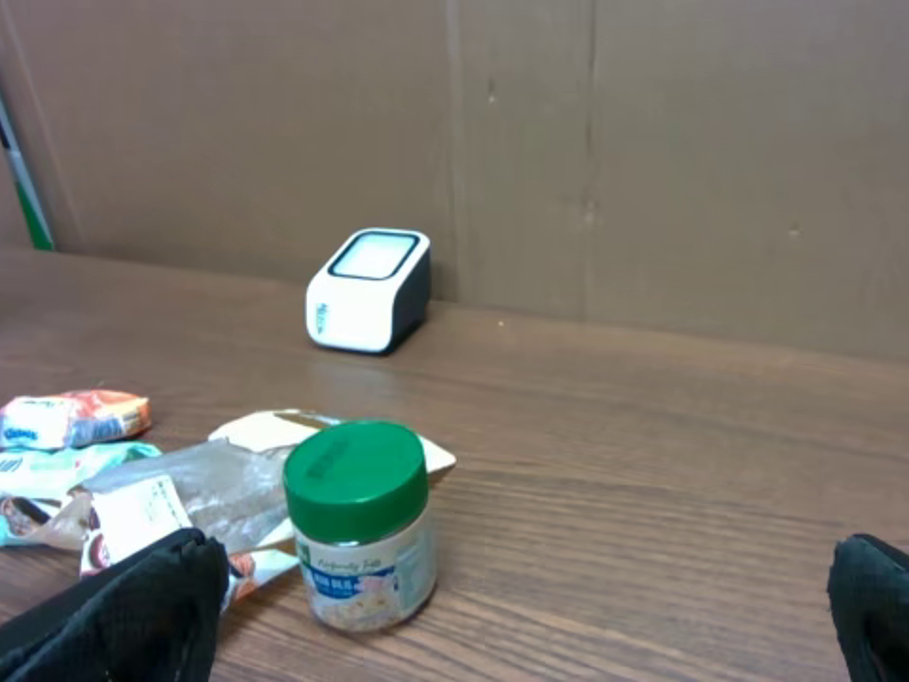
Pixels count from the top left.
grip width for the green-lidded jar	6 cm
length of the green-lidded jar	10 cm
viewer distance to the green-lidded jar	29 cm
